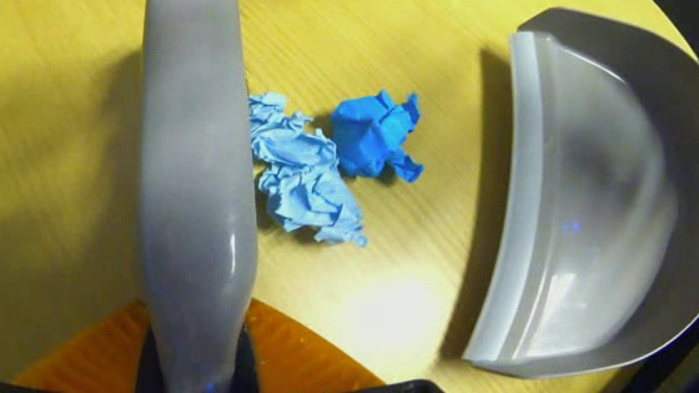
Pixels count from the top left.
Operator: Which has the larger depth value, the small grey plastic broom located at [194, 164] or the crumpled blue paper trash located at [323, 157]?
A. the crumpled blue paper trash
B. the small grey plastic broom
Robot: A.
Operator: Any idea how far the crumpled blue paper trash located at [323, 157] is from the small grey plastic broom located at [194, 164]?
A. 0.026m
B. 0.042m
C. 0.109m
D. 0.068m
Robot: D.
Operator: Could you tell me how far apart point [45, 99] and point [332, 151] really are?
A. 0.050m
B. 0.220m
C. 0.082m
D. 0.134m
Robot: D.
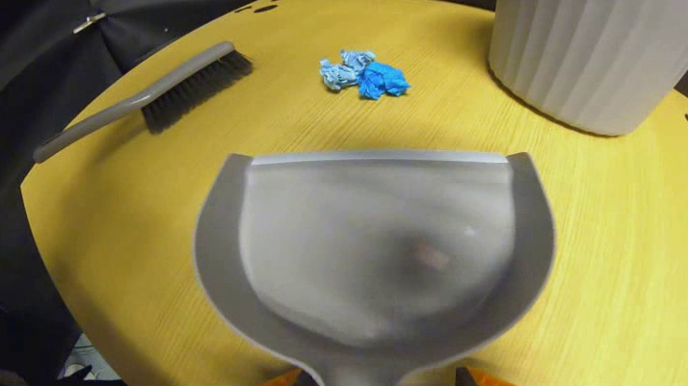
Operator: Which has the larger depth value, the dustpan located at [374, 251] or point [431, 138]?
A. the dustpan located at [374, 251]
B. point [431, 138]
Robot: B.
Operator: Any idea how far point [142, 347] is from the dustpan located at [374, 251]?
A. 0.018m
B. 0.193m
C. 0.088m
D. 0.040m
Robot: B.
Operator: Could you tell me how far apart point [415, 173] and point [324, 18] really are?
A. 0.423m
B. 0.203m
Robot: A.
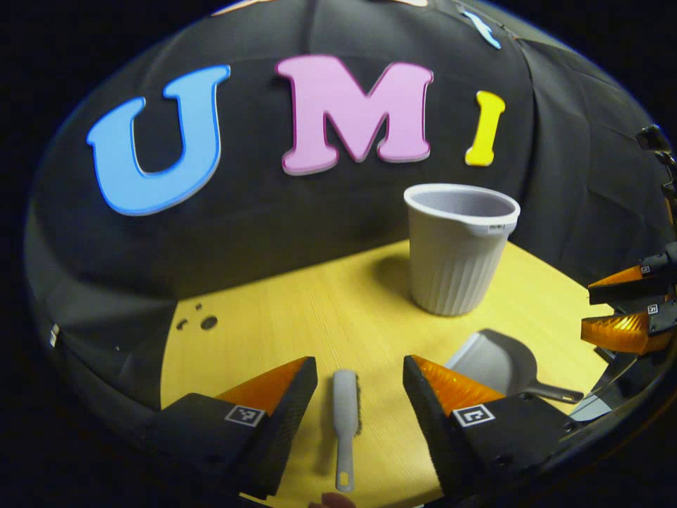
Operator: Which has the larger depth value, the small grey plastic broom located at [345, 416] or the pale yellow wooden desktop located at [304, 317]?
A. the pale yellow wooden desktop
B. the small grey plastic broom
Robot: A.
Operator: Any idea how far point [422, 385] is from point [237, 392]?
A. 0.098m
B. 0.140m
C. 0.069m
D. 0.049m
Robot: A.
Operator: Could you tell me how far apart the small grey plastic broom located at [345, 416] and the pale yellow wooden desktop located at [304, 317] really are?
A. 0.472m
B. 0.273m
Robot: B.
